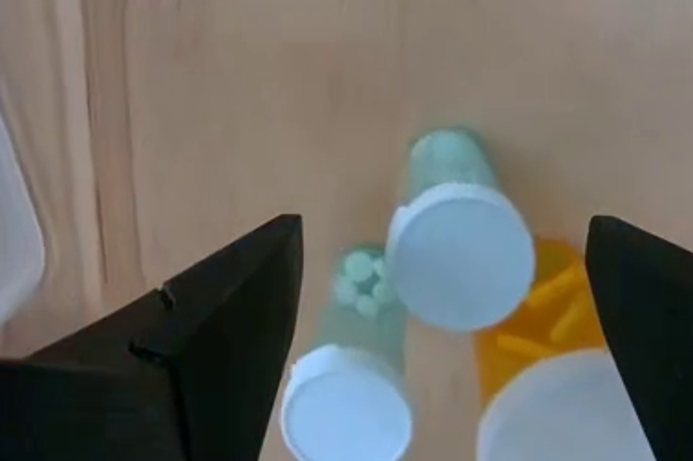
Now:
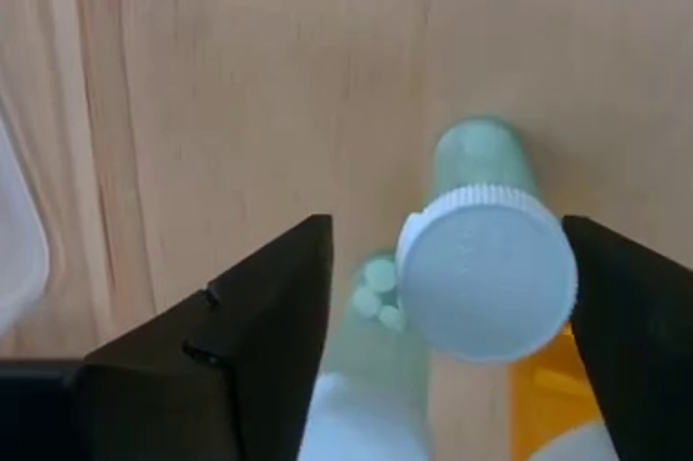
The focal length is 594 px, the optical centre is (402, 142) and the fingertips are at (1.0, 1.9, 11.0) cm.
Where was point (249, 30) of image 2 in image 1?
[244, 46]
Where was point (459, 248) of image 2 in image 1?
[441, 235]
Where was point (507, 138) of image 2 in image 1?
[472, 145]
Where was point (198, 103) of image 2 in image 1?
[193, 110]
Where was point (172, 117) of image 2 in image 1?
[168, 123]
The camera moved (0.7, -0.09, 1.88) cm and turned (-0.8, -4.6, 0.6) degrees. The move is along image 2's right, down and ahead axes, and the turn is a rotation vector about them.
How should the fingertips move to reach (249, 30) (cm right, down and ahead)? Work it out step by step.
In image 1: (244, 46)
Lens distortion: small
Without the rotation = (244, 46) rotated by (0.8, 4.6, -0.6) degrees = (293, 41)
Disparity in x = 293 - 249 = 44 px
Pixels from centre = 293 - 402 = -109 px
Depth = (focal length * move right - pixels from centre * move ahead) / disparity = (594 * 0.7 - (-109) * 1.88) / 44 = (415.8 - (-204.92)) / 44 = 620.72 / 44 = 14.1 cm
Right of the camera = (x - centre x) * depth / focal length = (249 - 402) * 14.1 / 594 = -3.6 cm
Down from the camera = (y - centre y) * depth / focal length = (30 - 142) * 14.1 / 594 = -2.7 cm
From the fingertips = (right, down, depth) - fingertips = (-3.6, -2.7, 14.1) - (1.0, 1.9, 11.0) = (-4.6, -4.6, 3.1) cm
Between the fingers? no
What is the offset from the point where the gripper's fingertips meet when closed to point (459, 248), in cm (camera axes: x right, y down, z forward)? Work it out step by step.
In image 1: (441, 235)
Lens distortion: small
Without the rotation = (441, 235) rotated by (0.8, 4.6, -0.6) degrees = (490, 227)
Disparity in x = 490 - 459 = 31 px
Pixels from centre = 490 - 402 = 88 px
Depth = (focal length * move right - pixels from centre * move ahead) / disparity = (594 * 0.7 - 88 * 1.88) / 31 = (415.8 - 165.44) / 31 = 250.36 / 31 = 8.1 cm
Right of the camera = (x - centre x) * depth / focal length = (459 - 402) * 8.1 / 594 = 0.8 cm
Down from the camera = (y - centre y) * depth / focal length = (248 - 142) * 8.1 / 594 = 1.4 cm
From the fingertips = (right, down, depth) - fingertips = (0.8, 1.4, 8.1) - (1.0, 1.9, 11.0) = (-0.2, -0.5, -2.9) cm
Between the fingers? maybe
